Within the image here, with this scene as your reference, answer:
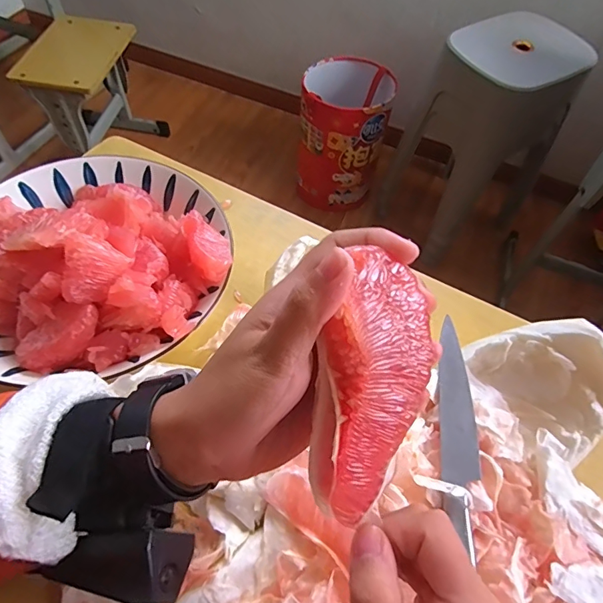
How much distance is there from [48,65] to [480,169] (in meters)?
1.146

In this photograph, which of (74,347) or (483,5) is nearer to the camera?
(74,347)

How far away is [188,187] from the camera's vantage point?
371mm

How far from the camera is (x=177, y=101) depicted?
164.6 cm

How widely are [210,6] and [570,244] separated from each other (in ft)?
4.737

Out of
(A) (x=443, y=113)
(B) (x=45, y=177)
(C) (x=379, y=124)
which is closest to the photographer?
(B) (x=45, y=177)

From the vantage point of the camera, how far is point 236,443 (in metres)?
0.186

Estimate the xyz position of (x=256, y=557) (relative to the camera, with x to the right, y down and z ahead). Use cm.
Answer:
(-2.7, 15.2, 26.2)

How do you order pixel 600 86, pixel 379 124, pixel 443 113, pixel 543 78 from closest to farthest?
pixel 543 78 < pixel 443 113 < pixel 379 124 < pixel 600 86

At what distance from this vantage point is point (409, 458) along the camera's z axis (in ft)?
0.904

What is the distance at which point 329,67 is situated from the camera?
1231mm

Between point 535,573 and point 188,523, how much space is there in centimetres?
21.3

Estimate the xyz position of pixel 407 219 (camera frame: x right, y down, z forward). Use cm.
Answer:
(33.6, -26.2, 140.8)

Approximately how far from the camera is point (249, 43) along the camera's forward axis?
1580 millimetres

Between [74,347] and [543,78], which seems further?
[543,78]

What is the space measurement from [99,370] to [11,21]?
81.69 inches

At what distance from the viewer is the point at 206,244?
318mm

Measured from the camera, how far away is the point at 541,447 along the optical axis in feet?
0.944

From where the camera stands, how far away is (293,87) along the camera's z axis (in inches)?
64.25

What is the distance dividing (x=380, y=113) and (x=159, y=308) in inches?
41.83

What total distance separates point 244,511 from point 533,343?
0.223 m

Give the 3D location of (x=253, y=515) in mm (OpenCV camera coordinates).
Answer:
(-30, 134, 277)

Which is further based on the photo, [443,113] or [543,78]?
[443,113]
